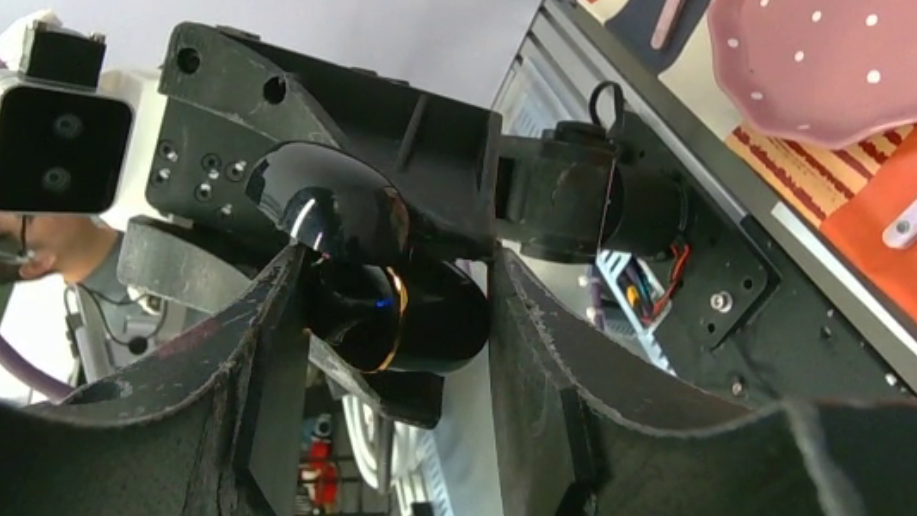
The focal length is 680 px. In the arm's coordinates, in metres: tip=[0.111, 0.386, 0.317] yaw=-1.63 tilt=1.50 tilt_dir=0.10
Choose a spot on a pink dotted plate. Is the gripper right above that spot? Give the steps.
Pink dotted plate: at (840, 16)
Where the gripper would land: right of the image
Gap right in the image ≈ -0.032 m
Gap up in the image ≈ 0.209 m
Image right, in the arm's axes = (cos(yaw), sin(yaw)) = (cos(-1.63), sin(-1.63)) = (-0.059, -0.998)
Image up, in the arm's axes = (-sin(yaw), cos(yaw)) = (0.998, -0.059)
Move = gap right × image right + gap up × image up = -0.032 × (-0.059, -0.998) + 0.209 × (0.998, -0.059) = (0.210, 0.020) m
New position = tip + move = (0.111, 0.386) + (0.210, 0.020) = (0.321, 0.406) m
Length of the move = √(0.210² + 0.020²) = 0.211 m
Lined up (within 0.02 m)? 0.211 ≥ 0.02, so no
